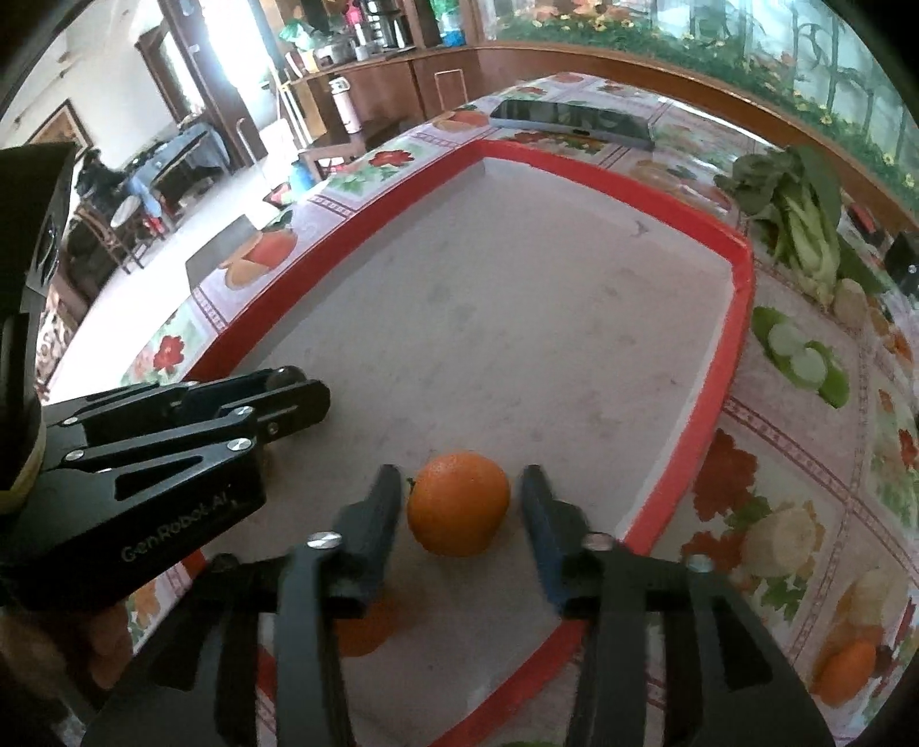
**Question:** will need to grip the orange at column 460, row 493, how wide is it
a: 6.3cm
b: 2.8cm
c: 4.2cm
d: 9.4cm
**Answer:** b

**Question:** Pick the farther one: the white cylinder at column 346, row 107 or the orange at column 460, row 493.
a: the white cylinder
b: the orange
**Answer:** a

